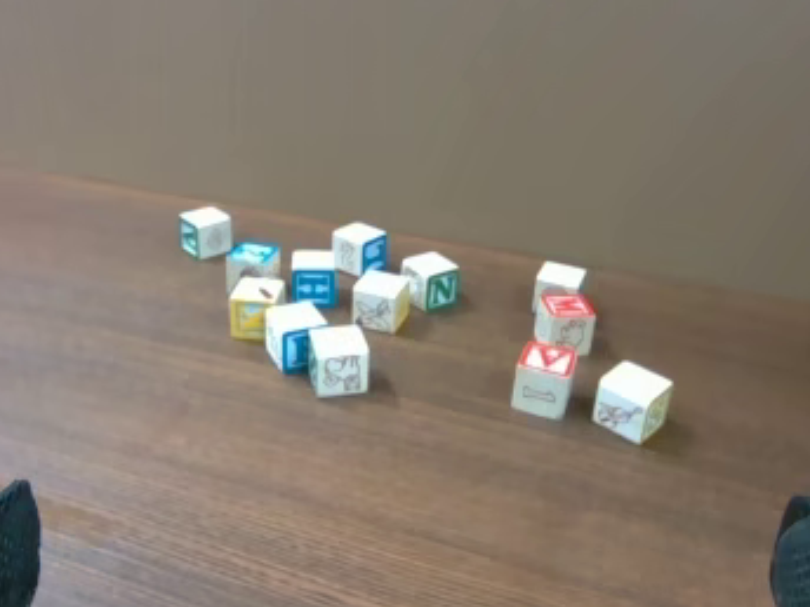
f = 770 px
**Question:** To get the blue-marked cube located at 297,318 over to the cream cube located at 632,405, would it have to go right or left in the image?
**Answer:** Right.

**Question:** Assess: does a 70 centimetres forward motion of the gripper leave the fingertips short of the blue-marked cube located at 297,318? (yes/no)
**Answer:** No.

